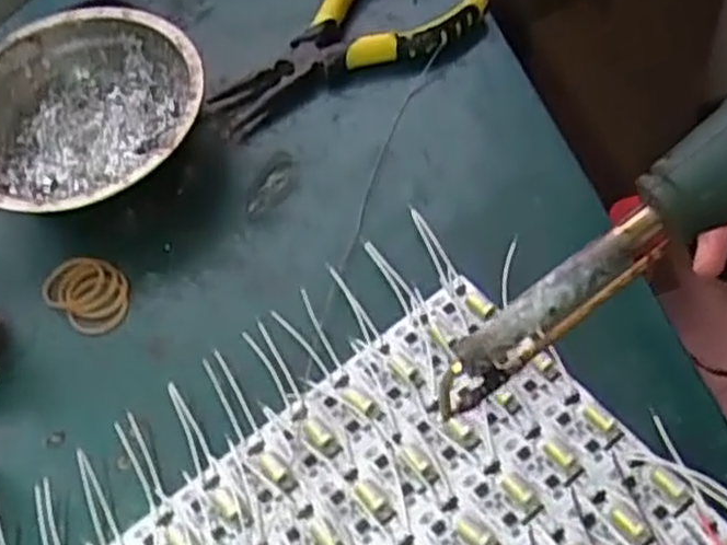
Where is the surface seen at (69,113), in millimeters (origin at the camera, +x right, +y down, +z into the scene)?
(-148, -80, 417)

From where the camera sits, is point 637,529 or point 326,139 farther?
point 326,139

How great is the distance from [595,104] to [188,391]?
69.5cm

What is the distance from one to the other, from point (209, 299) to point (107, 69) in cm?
14.9

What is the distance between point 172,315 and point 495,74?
0.203 metres

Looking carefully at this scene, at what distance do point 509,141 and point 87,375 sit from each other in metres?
0.229

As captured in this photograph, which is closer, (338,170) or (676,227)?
(676,227)

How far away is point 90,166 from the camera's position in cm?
40.2

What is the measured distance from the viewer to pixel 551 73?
2.777 feet

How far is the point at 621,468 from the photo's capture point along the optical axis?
31.7 centimetres

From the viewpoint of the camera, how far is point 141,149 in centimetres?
41.1

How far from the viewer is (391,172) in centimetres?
39.9

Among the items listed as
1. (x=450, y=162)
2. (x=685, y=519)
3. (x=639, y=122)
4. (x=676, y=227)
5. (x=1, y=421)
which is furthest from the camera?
(x=639, y=122)

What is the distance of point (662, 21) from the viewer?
0.860 metres

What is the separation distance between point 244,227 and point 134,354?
80 mm

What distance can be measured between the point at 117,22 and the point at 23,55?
0.051 meters

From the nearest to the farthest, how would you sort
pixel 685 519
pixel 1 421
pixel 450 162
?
pixel 685 519 < pixel 1 421 < pixel 450 162

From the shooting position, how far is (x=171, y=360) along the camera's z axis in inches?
14.26

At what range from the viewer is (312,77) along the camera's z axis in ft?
1.389

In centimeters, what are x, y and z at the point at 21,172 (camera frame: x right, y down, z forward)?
(-17.1, -5.0, 41.4)

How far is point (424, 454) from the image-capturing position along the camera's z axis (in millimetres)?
326

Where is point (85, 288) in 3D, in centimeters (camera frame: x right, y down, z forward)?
(-13.1, 0.7, 38.9)

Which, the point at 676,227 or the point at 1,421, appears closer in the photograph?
the point at 676,227
